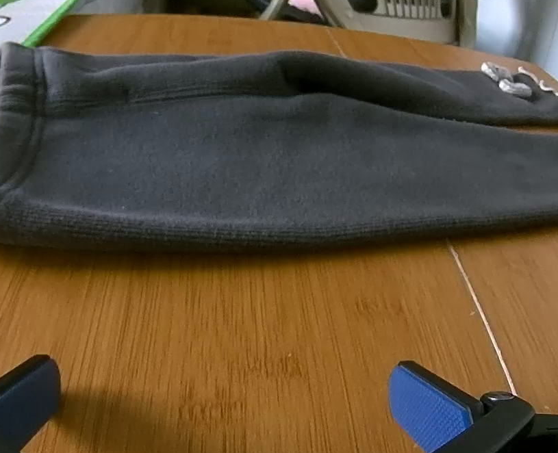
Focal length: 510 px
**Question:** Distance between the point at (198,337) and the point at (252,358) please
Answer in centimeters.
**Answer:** 2.0 centimeters

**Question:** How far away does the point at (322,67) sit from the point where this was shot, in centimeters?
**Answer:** 30.3 centimeters

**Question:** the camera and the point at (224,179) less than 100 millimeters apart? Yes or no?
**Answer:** no

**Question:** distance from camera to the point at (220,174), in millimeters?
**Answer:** 240 millimeters

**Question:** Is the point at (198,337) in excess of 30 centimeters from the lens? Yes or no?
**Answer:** no

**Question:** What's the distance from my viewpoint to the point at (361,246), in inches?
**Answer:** 8.7 inches

